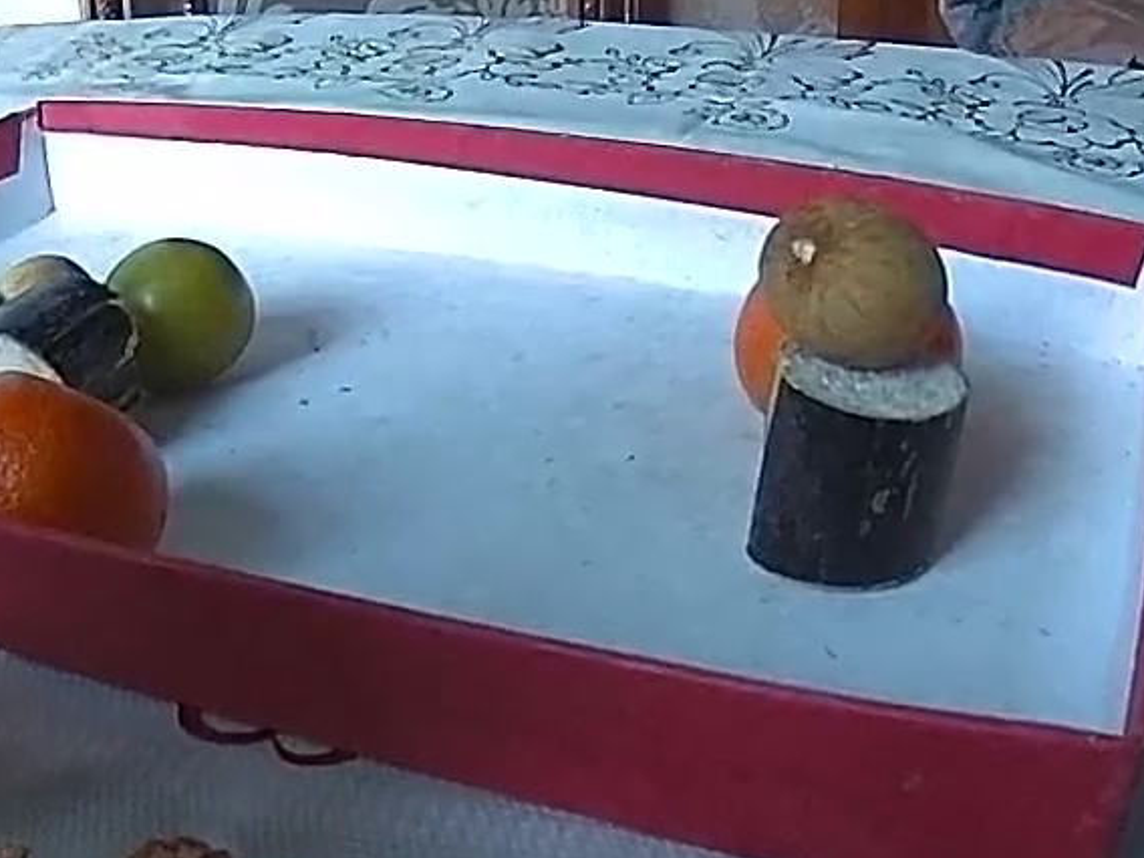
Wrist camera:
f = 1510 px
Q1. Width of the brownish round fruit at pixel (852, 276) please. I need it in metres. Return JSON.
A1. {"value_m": 0.030}

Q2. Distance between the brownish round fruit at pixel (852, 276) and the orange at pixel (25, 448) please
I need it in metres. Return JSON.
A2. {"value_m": 0.131}

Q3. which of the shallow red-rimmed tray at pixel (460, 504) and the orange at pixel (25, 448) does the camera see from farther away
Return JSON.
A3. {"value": "shallow red-rimmed tray"}

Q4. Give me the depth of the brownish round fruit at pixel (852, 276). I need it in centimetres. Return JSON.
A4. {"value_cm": 22.6}

